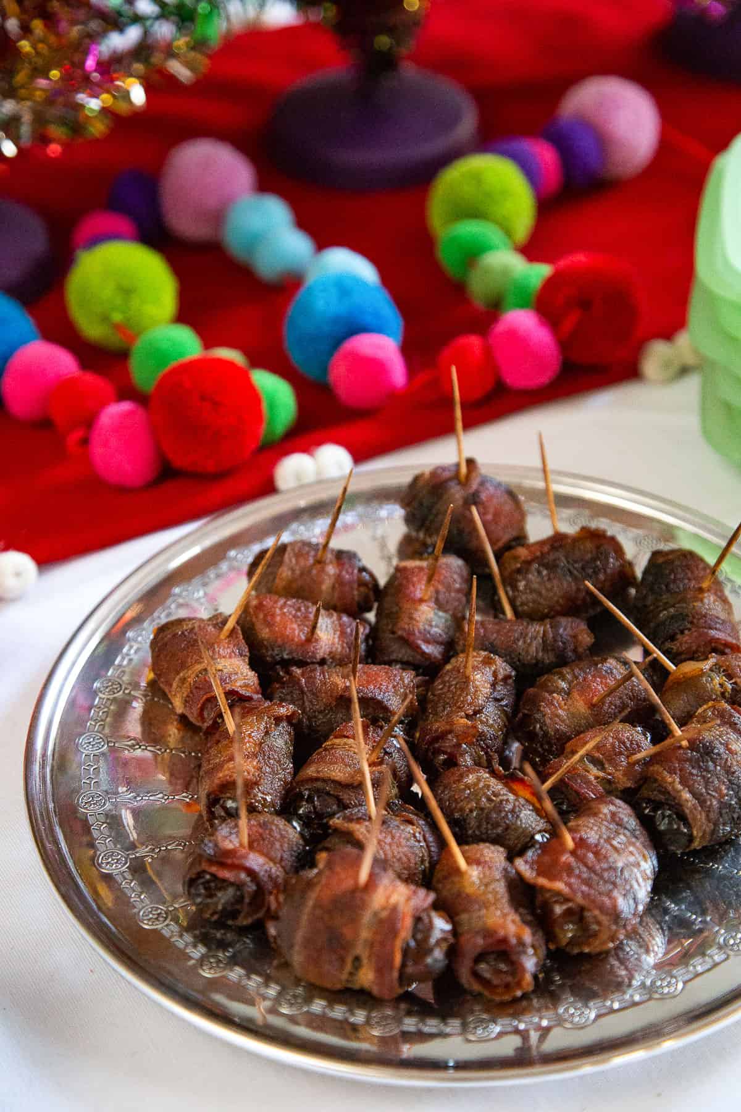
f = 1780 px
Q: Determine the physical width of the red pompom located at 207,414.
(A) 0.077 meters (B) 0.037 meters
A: (B)
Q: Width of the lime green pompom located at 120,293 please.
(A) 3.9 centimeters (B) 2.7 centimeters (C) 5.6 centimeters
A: (A)
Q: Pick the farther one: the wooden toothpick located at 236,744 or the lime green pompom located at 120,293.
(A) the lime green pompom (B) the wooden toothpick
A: (A)
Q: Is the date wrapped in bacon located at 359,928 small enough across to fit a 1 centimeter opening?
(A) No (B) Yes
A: (A)
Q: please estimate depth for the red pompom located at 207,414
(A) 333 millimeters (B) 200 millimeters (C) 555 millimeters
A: (C)
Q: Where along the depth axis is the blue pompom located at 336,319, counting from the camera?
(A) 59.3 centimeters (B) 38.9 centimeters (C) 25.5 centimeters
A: (A)
